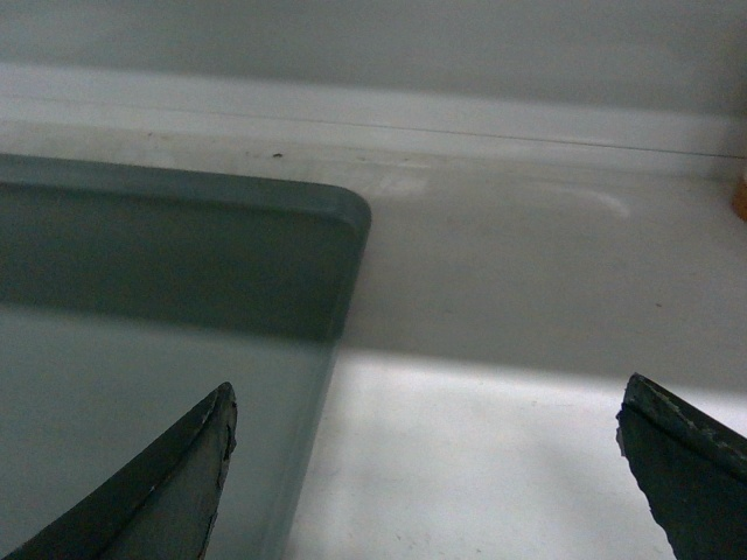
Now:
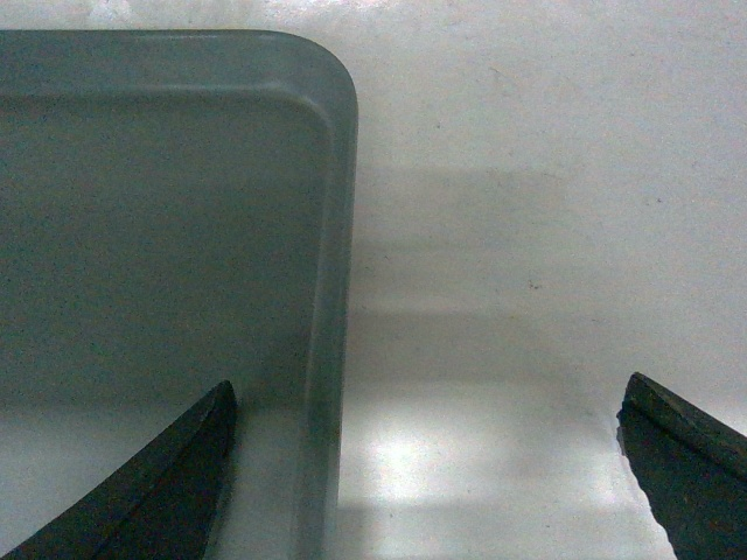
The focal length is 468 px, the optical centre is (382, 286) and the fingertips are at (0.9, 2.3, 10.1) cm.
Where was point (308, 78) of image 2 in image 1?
[347, 208]
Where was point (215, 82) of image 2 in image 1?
[303, 205]
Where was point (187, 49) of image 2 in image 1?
[297, 191]
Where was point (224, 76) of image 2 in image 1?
[308, 203]
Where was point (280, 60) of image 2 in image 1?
[336, 199]
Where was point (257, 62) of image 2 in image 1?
[324, 199]
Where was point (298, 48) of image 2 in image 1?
[345, 194]
